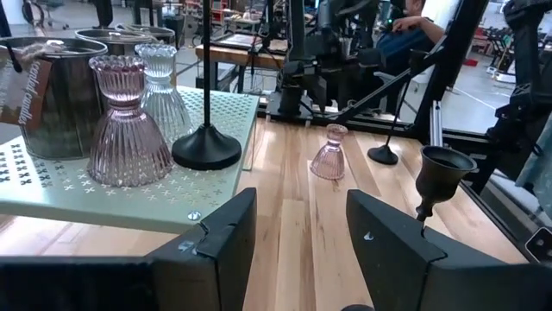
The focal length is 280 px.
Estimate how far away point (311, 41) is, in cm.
47.6
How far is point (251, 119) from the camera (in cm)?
39.0
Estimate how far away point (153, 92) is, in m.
0.294
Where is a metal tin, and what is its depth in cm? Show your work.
Pixel: (60, 141)
Opposite edges: (53, 38), (53, 159)
Apparent span = 159 - 38 = 121 px
Physical span ≈ 10.5 cm
Distance from the camera = focal length * physical span / apparent span = 280 * 10.5 / 121 = 24.3 cm
